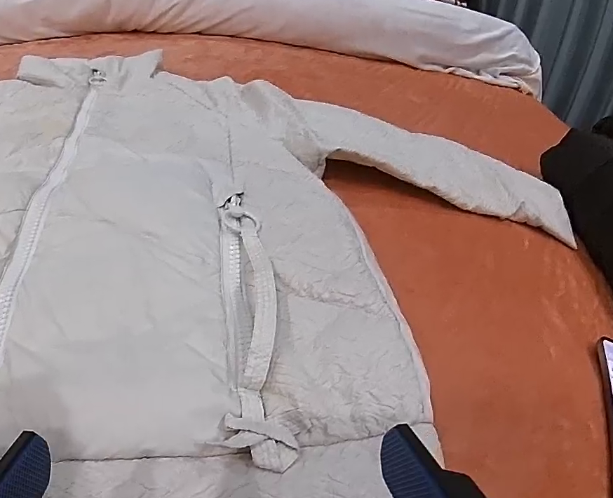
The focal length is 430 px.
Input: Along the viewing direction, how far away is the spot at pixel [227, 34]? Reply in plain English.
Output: The spot at pixel [227, 34] is at a depth of 891 millimetres.
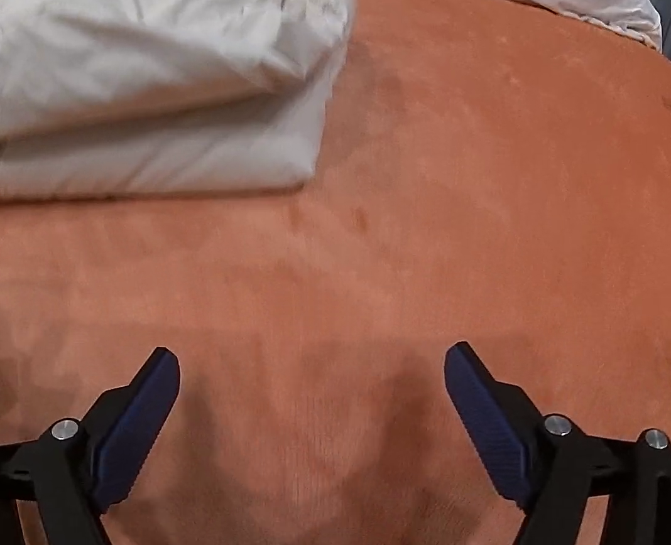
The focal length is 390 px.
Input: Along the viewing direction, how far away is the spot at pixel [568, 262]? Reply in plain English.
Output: The spot at pixel [568, 262] is at a depth of 176 millimetres.
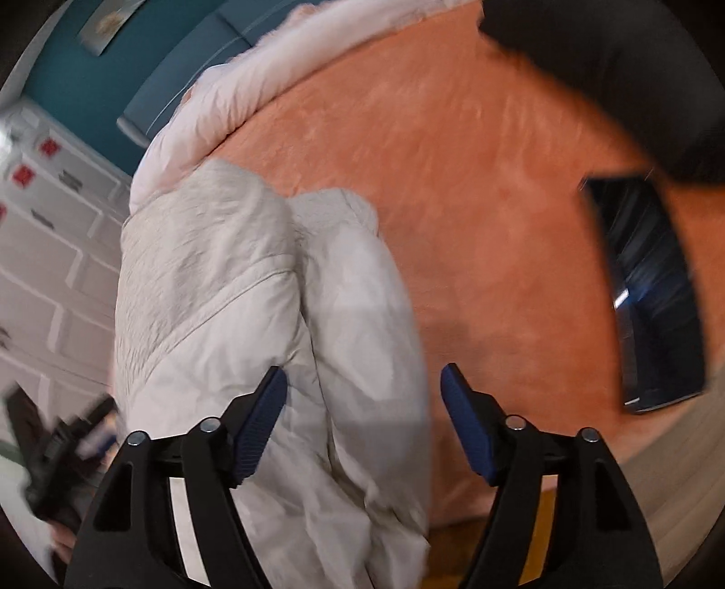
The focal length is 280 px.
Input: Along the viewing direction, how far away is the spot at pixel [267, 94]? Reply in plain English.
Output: The spot at pixel [267, 94] is at a depth of 595 millimetres.
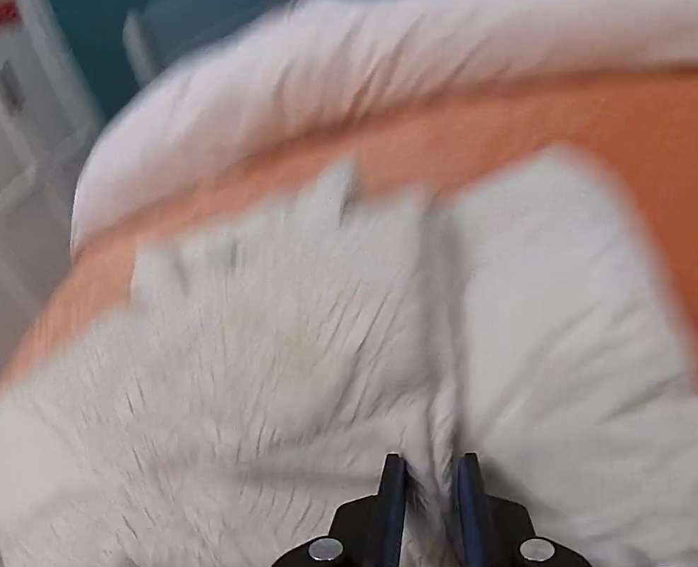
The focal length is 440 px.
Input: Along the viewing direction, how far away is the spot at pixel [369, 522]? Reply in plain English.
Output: The spot at pixel [369, 522] is at a depth of 85 millimetres.
